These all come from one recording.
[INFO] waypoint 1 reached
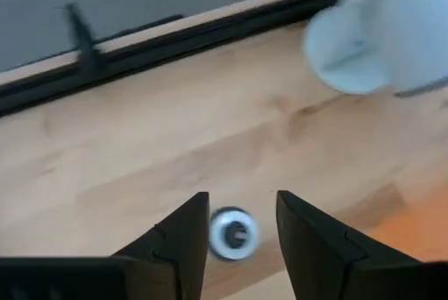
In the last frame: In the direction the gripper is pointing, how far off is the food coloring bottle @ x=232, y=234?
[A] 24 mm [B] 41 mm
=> B
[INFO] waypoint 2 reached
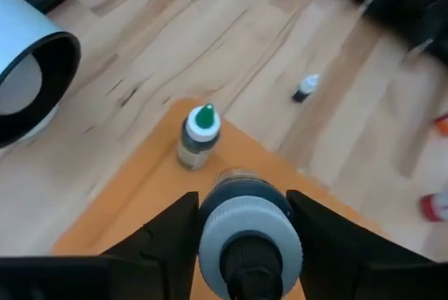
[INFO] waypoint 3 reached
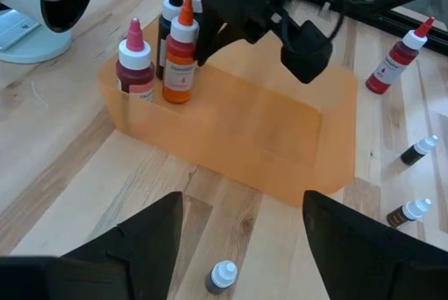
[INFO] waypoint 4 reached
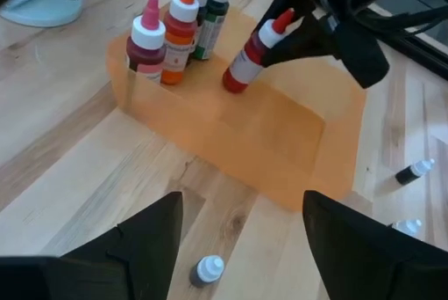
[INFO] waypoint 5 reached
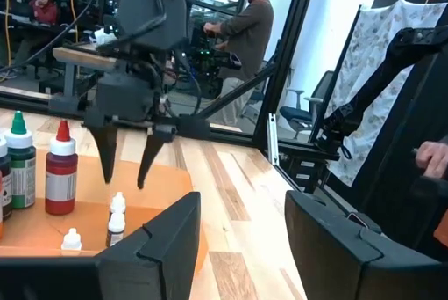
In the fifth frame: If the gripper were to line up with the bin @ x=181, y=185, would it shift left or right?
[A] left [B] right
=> A
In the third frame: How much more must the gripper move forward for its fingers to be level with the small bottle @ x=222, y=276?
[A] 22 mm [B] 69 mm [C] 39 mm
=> B
